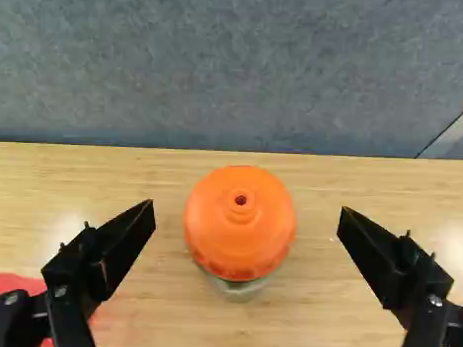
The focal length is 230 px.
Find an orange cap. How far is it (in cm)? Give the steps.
Location: (239, 219)
Endpoints: (239, 166), (239, 283)
Span in pixels = 283 - 166 = 117 px
Actual span ≈ 6.8 cm
Depth = focal length * actual span / span in pixels = 230 * 6.8 / 117 = 13.4 cm
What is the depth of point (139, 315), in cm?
27.4
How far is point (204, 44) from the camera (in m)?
0.281
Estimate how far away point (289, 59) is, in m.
0.295
